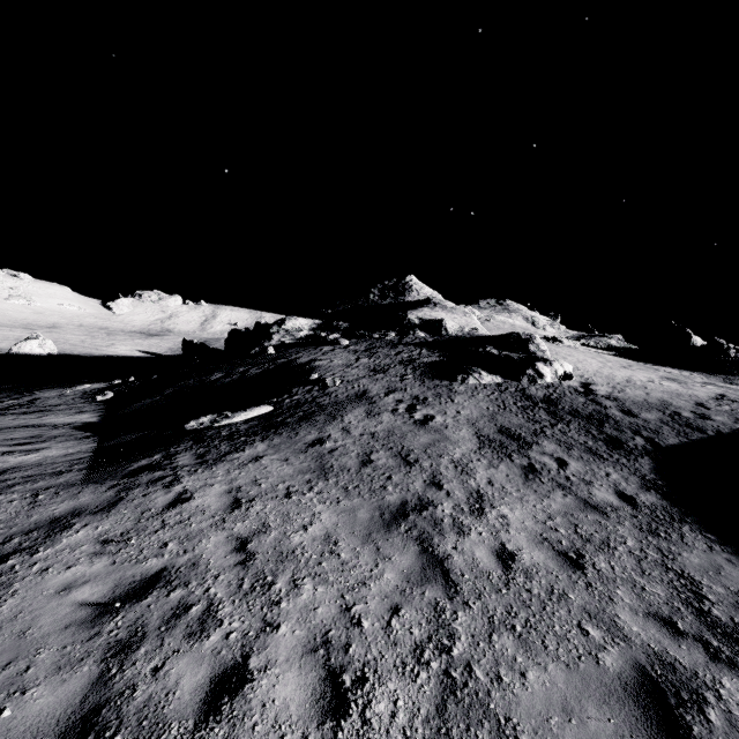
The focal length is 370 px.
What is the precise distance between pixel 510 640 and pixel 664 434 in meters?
11.3

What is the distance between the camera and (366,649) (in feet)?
13.3

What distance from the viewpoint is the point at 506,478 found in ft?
28.2

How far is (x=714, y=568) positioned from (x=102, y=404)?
22416mm

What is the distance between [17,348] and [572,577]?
5792 centimetres

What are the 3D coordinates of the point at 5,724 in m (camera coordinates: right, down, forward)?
(-3.09, 3.01, 3.13)

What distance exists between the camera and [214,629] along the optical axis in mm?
4184

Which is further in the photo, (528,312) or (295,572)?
(528,312)

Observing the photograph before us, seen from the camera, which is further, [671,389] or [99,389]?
[99,389]

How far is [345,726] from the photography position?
10.8 ft

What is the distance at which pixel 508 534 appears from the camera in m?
6.41

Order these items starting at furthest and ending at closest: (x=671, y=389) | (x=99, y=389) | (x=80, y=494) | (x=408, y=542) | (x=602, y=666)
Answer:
(x=99, y=389)
(x=671, y=389)
(x=80, y=494)
(x=408, y=542)
(x=602, y=666)

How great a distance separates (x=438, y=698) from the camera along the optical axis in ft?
11.8

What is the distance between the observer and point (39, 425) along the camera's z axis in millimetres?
13570

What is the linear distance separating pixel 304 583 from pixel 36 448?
9940 millimetres

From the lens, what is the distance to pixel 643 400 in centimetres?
1611

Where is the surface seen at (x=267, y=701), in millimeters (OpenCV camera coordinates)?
(-951, 3090, 3439)

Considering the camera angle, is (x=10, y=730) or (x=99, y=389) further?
(x=99, y=389)

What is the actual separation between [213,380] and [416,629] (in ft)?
61.8

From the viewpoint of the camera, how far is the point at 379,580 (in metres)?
5.14

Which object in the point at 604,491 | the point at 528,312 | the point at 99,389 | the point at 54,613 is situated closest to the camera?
the point at 54,613

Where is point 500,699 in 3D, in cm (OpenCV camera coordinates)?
(127, 319, 358)

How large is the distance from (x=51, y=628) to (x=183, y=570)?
1.39 m
